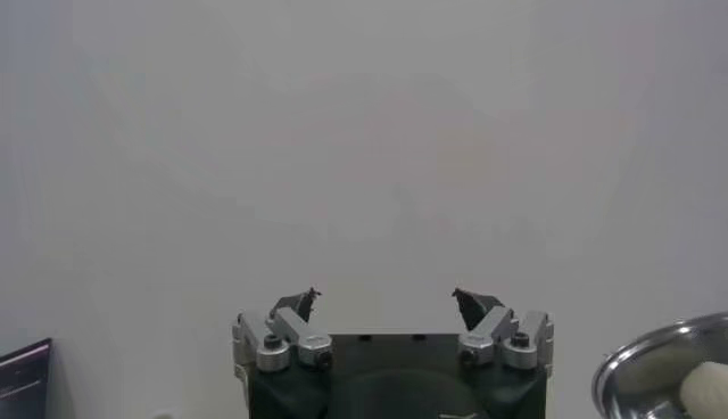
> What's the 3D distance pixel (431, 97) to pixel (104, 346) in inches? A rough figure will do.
30 inches or so.
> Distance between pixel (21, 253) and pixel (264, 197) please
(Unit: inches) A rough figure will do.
Just about 20 inches.
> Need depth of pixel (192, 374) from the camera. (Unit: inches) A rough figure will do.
Maybe 27 inches.
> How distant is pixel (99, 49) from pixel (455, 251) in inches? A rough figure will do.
Straight line: 29 inches.
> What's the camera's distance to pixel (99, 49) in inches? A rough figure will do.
Pixel (99, 49) sits about 27 inches away.
